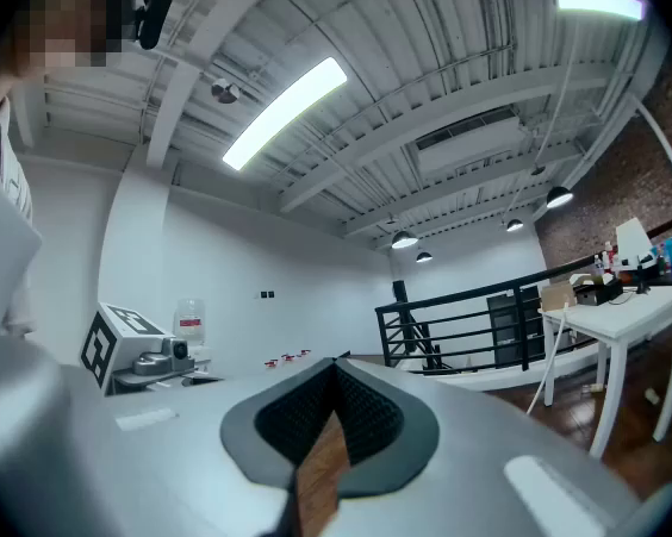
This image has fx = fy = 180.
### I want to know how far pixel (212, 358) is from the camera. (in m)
The depth of pixel (212, 358) is 1.62 meters.

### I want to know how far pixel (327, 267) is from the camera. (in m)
The depth of pixel (327, 267) is 3.60 meters.

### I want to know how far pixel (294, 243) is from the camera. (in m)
The depth of pixel (294, 243) is 3.03 meters.

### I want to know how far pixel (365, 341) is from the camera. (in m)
The depth of pixel (365, 341) is 4.20 meters.

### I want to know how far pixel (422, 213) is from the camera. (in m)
The depth of pixel (422, 213) is 4.42 meters.

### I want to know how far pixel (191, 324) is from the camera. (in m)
The depth of pixel (191, 324) is 1.40 meters.

